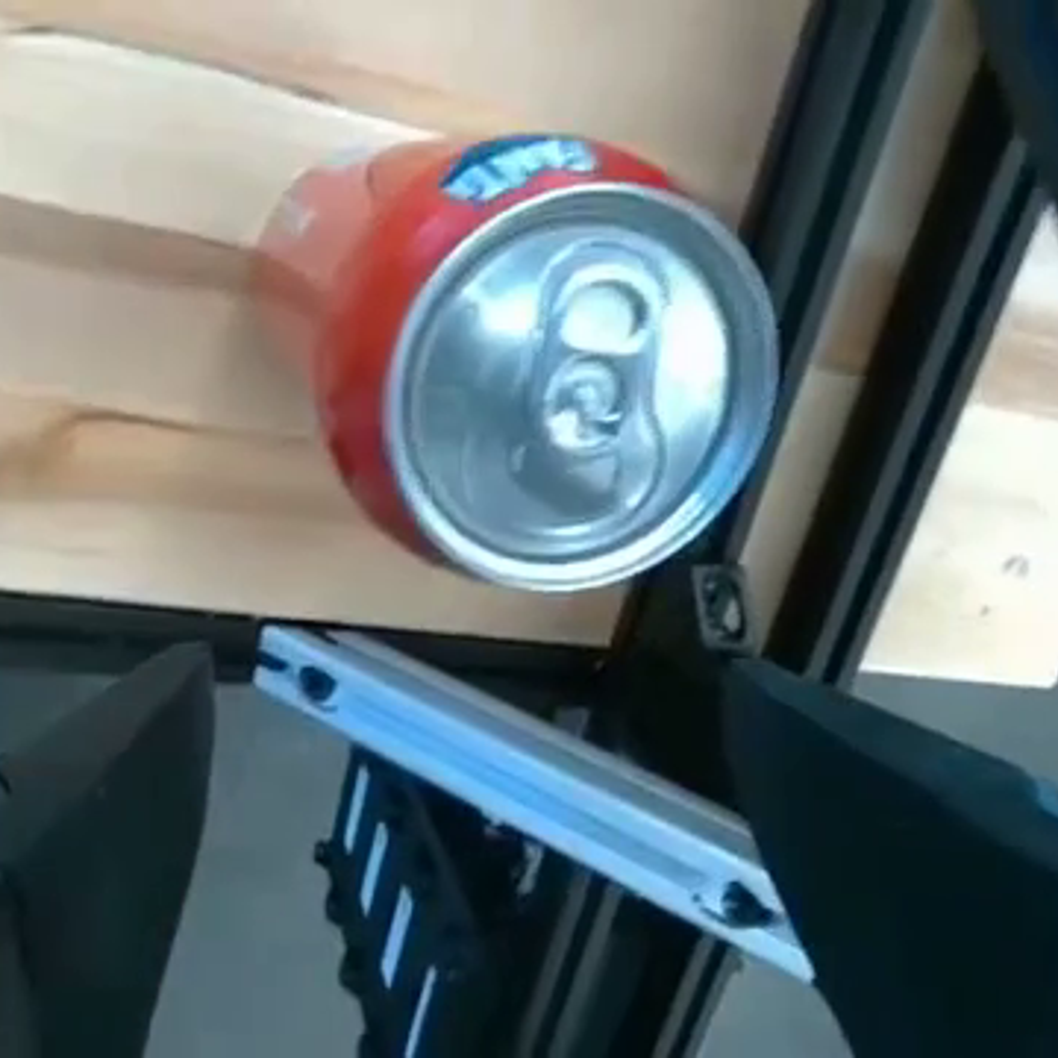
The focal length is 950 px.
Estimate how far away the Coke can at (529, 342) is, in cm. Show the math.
True size ≈ 5.9 cm
Opposite edges: (326, 446), (734, 238)
Apparent size = √((734 − 326)² + (446 − 238)²) = 458 px
Distance = focal length × true size ÷ apparent size = 950 × 5.9 ÷ 458 = 12.2 cm
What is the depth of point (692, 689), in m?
0.249
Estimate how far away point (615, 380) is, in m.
0.120
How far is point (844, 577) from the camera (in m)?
0.278
